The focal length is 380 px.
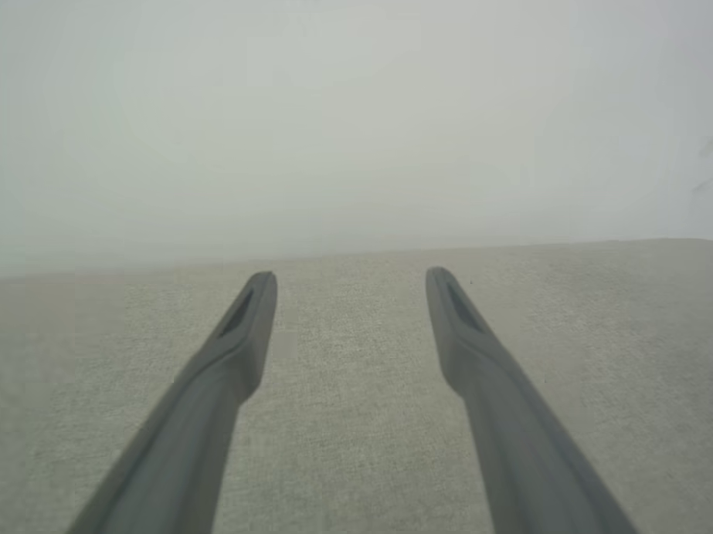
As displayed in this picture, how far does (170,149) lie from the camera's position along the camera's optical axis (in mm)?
472

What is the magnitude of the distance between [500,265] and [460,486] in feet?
0.858

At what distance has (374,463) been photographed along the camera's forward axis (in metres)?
0.207

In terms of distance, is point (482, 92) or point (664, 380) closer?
point (664, 380)

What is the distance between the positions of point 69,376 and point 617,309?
43.4cm

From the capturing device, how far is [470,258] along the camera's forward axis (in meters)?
0.421

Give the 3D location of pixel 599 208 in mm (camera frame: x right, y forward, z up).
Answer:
(431, 651, 104)

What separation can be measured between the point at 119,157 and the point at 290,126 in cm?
21.4

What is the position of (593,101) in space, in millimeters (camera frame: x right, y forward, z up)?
(356, 543, 250)

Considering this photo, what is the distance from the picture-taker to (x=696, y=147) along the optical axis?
0.625 meters

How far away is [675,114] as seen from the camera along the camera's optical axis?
58.2 centimetres

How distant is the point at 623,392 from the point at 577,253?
23.2 centimetres

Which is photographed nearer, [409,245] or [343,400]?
[343,400]

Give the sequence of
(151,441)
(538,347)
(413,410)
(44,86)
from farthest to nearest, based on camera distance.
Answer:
(44,86) > (538,347) > (413,410) > (151,441)

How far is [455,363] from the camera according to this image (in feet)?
0.261

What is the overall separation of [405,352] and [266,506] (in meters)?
0.134

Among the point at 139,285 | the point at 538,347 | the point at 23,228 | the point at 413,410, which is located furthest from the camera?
the point at 23,228

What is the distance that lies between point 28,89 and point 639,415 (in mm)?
648

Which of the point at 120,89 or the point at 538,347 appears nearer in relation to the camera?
the point at 538,347

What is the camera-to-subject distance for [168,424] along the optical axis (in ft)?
0.213

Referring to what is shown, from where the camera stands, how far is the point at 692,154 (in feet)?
2.072

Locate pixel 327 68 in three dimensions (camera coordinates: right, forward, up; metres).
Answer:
(-0.036, 0.455, 0.244)

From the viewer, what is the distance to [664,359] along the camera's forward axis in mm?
282
